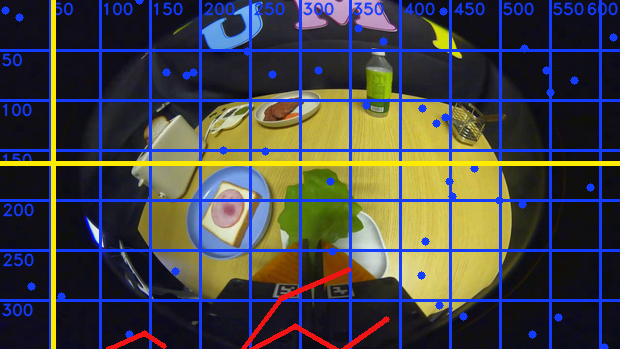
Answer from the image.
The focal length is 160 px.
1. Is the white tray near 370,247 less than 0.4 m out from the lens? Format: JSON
{"answer": true}
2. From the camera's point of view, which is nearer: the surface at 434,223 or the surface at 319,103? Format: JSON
{"answer": "surface at 434,223"}
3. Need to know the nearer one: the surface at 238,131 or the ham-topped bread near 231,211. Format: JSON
{"answer": "ham-topped bread near 231,211"}
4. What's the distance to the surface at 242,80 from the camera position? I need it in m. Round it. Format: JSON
{"answer_m": 0.53}
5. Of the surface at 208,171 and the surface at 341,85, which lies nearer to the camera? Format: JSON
{"answer": "surface at 208,171"}
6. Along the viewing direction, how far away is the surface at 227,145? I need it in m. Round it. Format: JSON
{"answer_m": 0.40}
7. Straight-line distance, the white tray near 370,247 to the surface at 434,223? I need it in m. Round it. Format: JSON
{"answer_m": 0.12}
